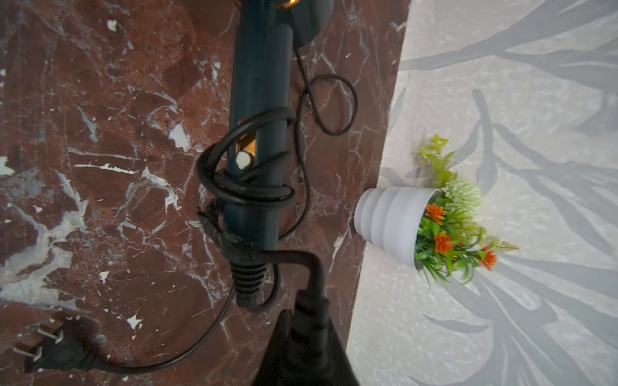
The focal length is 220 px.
pixel (91, 24) or pixel (224, 121) in front - pixel (91, 24)
pixel (399, 293) or the plug located at (53, 351) in front - the plug located at (53, 351)
pixel (231, 336) or pixel (97, 53) in front - pixel (97, 53)
pixel (521, 14) or pixel (433, 23) in front - pixel (521, 14)
range the plug located at (53, 351) to pixel (224, 121) - 20.4 cm
dist pixel (521, 14) to pixel (399, 293) - 47.8 cm
